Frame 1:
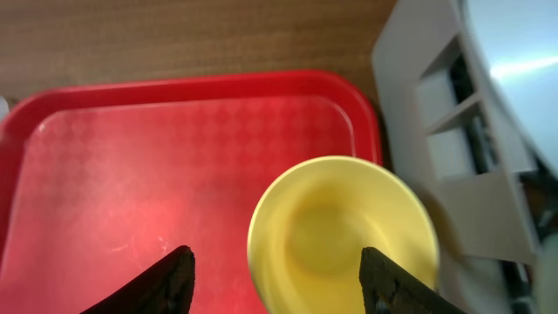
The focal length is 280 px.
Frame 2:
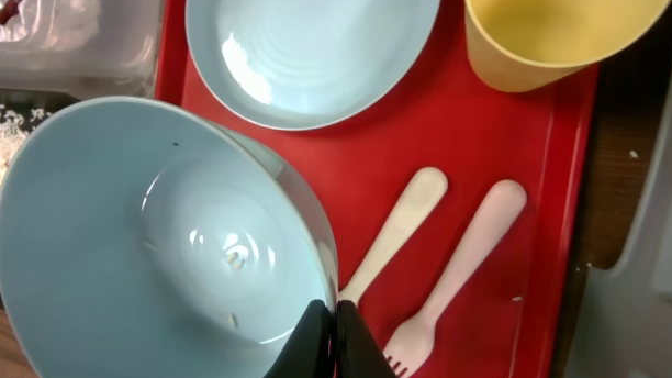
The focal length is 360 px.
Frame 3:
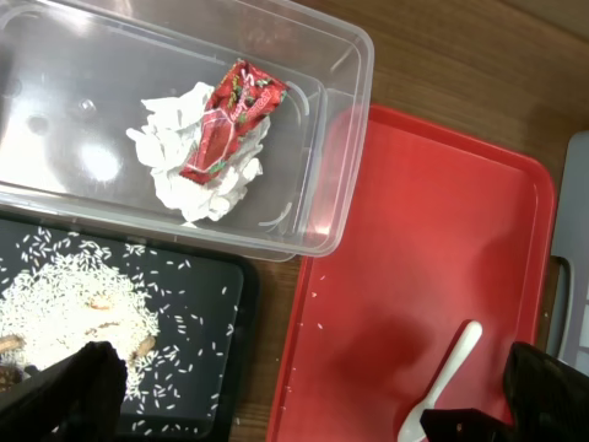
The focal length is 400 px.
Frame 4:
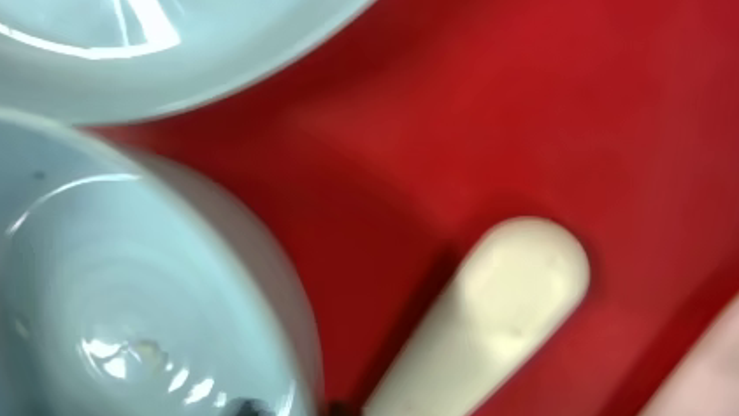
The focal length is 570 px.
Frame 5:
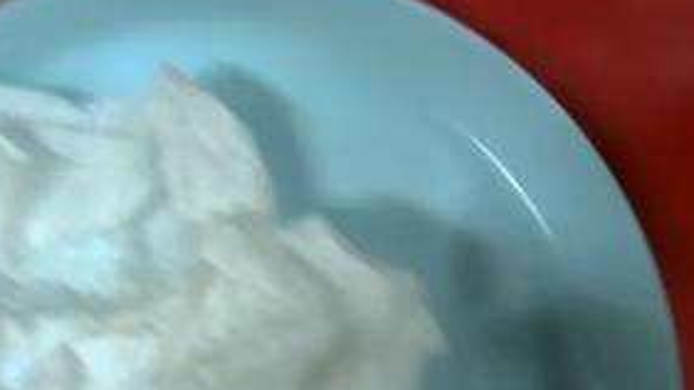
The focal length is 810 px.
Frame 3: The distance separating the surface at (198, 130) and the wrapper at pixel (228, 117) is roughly 2.9 cm.
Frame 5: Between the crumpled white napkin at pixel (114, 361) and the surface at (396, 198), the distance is 6.8 cm.
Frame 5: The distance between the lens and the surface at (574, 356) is 17.5 cm.
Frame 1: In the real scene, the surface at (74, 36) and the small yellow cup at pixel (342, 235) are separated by 29.6 cm, point to point.
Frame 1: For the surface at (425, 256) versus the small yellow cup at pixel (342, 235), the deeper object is the small yellow cup at pixel (342, 235).
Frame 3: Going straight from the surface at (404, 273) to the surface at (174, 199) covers 24.8 cm.
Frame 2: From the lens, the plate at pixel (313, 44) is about 25.7 cm away.
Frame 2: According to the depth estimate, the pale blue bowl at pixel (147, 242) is 14.9 cm from the camera.
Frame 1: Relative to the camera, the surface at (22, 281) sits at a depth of 20.8 cm.
